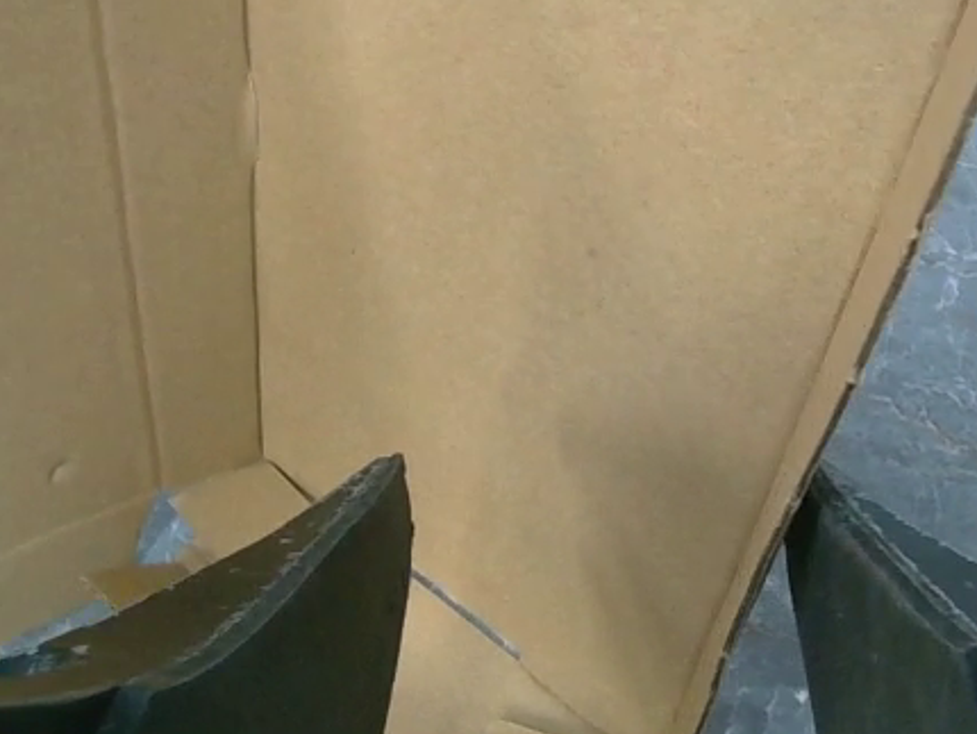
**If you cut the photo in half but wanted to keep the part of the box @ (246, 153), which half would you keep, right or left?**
left

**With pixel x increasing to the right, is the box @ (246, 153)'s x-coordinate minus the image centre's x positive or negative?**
negative

